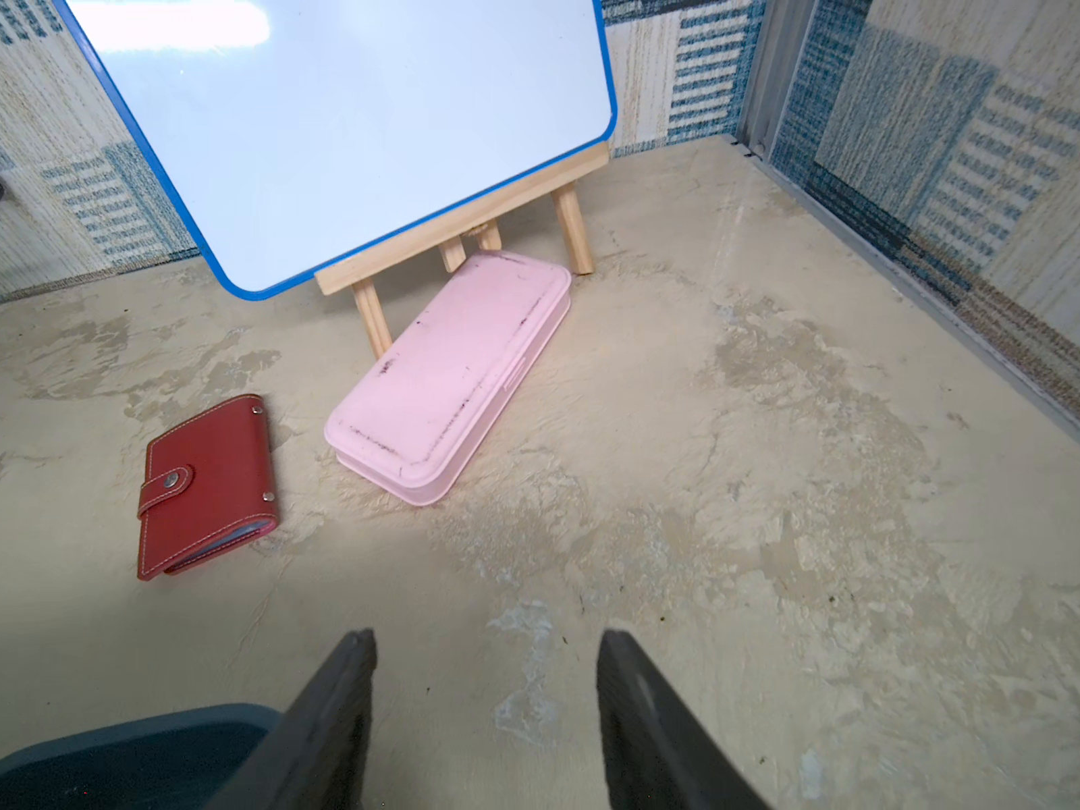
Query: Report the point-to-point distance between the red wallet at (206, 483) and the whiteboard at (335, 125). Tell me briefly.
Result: About 0.222 m.
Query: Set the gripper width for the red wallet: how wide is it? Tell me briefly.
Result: About 0.086 m.
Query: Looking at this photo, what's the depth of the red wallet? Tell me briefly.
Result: Approximately 0.290 m.
